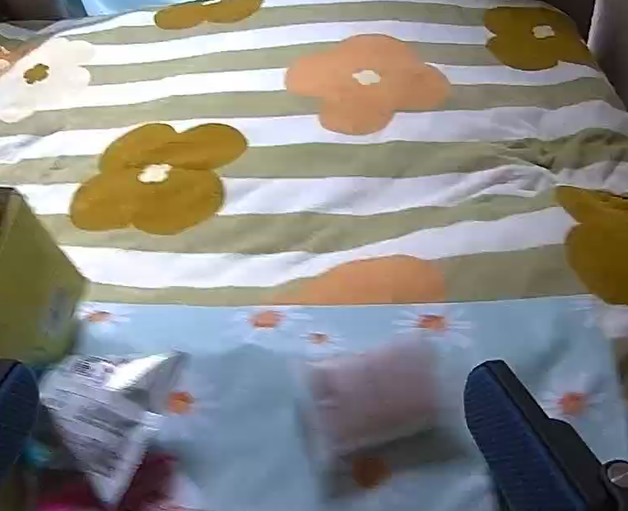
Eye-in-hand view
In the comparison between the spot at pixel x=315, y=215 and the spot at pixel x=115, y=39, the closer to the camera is the spot at pixel x=315, y=215.
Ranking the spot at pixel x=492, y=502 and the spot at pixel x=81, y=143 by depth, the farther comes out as the spot at pixel x=81, y=143.
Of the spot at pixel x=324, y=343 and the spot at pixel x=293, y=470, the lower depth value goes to the spot at pixel x=293, y=470.
